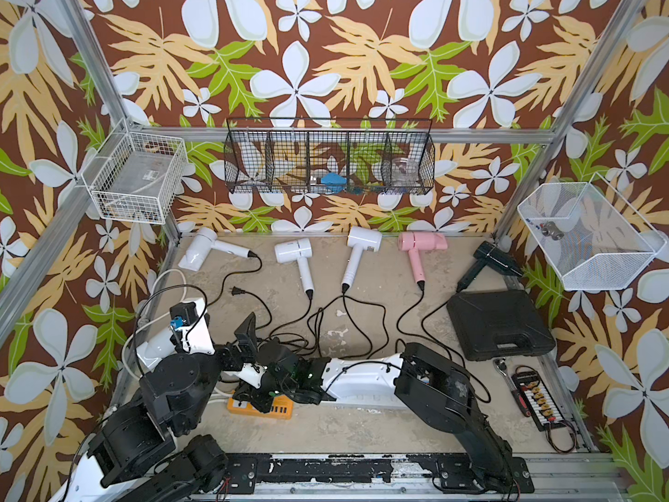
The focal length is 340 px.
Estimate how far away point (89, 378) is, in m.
0.809
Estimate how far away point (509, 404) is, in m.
0.868
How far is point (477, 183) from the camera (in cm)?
110.9
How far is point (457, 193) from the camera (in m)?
1.143
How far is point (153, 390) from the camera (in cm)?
41.6
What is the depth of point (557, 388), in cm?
91.1
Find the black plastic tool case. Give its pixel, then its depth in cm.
(488, 325), 93.5 cm
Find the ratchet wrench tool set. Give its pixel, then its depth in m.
(536, 401), 0.849 m
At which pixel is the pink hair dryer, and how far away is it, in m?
(412, 242), 1.135 m
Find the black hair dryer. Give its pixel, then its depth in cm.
(490, 254), 110.9 cm
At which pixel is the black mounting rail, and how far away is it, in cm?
(239, 474), 75.6 cm
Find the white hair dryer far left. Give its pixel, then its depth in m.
(204, 240), 1.146 m
